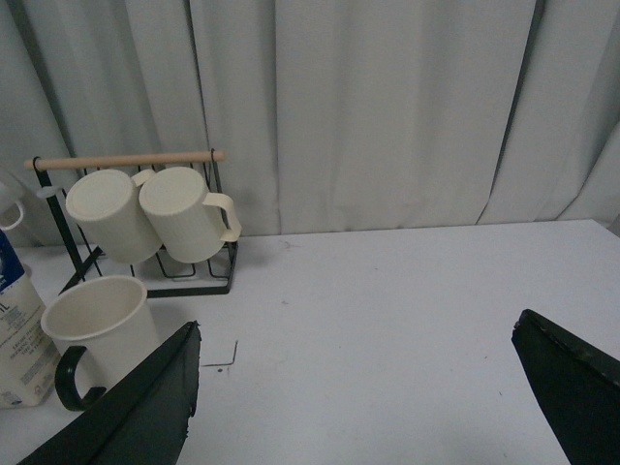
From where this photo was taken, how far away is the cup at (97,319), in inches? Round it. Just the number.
16
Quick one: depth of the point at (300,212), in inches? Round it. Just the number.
25
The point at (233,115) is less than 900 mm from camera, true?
yes
